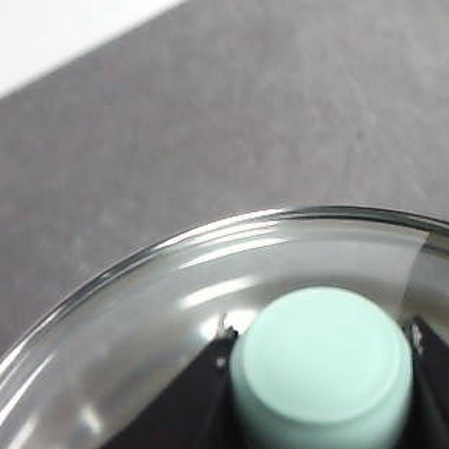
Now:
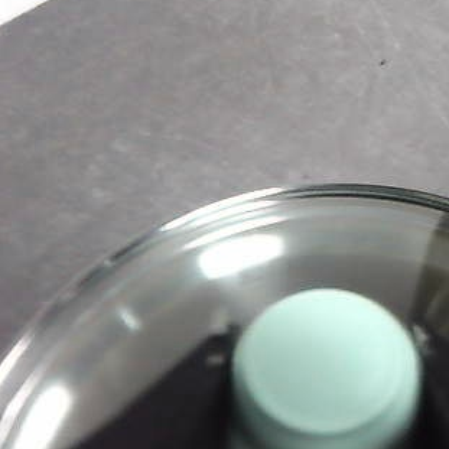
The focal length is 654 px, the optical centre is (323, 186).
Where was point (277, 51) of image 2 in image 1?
[259, 125]
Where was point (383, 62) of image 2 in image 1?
[359, 136]
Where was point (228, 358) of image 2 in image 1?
on the gripper
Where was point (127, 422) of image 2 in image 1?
on the gripper
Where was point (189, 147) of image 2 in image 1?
[174, 220]
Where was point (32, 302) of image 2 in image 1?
hidden
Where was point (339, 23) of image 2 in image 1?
[318, 99]
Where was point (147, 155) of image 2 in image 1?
[133, 228]
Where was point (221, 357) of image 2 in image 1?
on the gripper
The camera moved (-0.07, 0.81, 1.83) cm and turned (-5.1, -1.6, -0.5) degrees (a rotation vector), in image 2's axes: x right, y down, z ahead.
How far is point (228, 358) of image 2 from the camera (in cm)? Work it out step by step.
Match in image 1: it moves with the camera, so can't triangulate
Depth ≈ 11.0 cm
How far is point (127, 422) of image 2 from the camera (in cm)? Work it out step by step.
Match in image 1: it moves with the camera, so can't triangulate
Depth ≈ 8.6 cm
